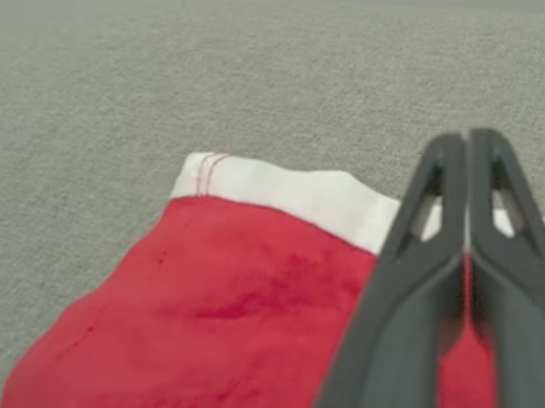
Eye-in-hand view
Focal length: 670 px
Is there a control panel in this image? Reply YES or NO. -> NO
From this vantage point, how far off is the point at 491,42? -> Approx. 322 millimetres
Can you estimate how far the point at 396,167 is from the point at 441,307? -> Approx. 185 millimetres
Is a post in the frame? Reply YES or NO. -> NO
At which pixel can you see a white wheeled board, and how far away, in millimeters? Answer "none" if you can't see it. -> none
